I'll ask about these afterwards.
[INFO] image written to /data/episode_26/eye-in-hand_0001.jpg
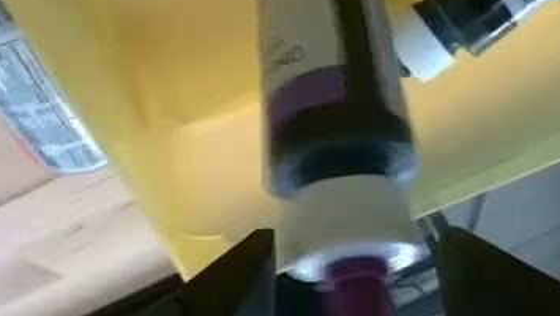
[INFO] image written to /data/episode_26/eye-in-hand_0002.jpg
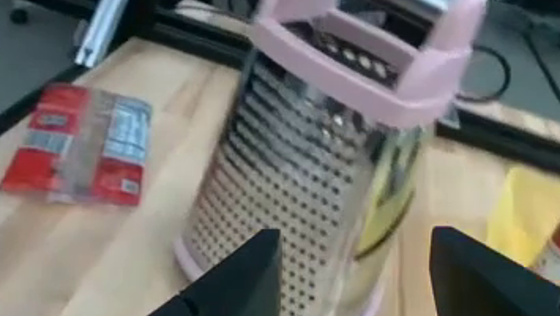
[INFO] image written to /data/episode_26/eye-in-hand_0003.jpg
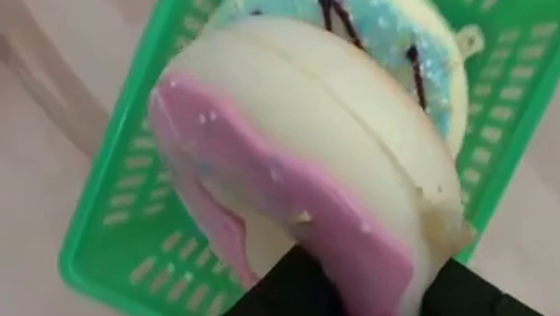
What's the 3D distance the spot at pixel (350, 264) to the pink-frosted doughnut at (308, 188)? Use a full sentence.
Going straight from the spot at pixel (350, 264) to the pink-frosted doughnut at (308, 188) covers 0.013 metres.
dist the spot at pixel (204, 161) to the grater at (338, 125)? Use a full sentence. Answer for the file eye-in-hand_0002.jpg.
The distance of the spot at pixel (204, 161) from the grater at (338, 125) is about 0.264 metres.
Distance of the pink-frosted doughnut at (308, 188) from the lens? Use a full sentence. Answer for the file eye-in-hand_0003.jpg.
The pink-frosted doughnut at (308, 188) sits 0.076 metres from the camera.
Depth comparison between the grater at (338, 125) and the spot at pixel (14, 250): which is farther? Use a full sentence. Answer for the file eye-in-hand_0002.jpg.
Of the grater at (338, 125) and the spot at pixel (14, 250), the one with the larger depth is the spot at pixel (14, 250).
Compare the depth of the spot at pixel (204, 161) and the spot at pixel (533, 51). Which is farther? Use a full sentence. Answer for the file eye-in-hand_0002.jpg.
Ranking the spot at pixel (204, 161) and the spot at pixel (533, 51) by depth, the farther comes out as the spot at pixel (533, 51).
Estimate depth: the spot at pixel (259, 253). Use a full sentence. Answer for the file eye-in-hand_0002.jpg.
The z-distance from the camera to the spot at pixel (259, 253) is 0.091 metres.
